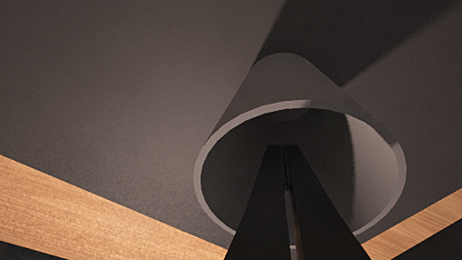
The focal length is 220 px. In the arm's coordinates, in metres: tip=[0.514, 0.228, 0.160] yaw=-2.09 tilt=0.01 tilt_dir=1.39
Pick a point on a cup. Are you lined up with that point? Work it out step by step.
Cup: pixel (319, 134)
Where the gripper would land: (276, 87)
Gap right in the picture: about 0.031 m
Gap up in the picture: about -0.024 m
Picture right, in the arm's axes = (cos(yaw), sin(yaw)) = (cos(-2.09), sin(-2.09)) = (-0.496, -0.868)
Picture up, in the arm's axes = (-sin(yaw), cos(yaw)) = (0.868, -0.496)
Move = gap right * picture right + gap up * picture up = 0.031 * (-0.496, -0.868) + (-0.024) * (0.868, -0.496) = (-0.036, -0.015) m
Goal = tip + move = (0.514, 0.228) + (-0.036, -0.015) = (0.478, 0.213) m
Length of the move = sqrt((-0.036)^2 + (-0.015)^2) = 0.039 m
Lined up (within 0.02 m)? 0.039 >= 0.02, so no
